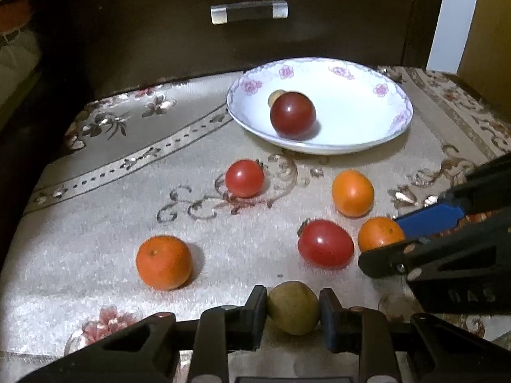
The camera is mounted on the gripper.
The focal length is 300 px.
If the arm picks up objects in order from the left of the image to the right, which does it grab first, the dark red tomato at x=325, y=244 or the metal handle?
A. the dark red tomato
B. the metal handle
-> B. the metal handle
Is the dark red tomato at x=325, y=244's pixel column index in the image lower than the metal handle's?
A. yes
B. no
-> B. no
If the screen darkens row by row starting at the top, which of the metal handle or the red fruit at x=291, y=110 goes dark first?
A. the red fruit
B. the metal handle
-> B. the metal handle
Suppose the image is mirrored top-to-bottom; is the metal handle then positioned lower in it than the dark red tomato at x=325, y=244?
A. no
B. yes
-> B. yes
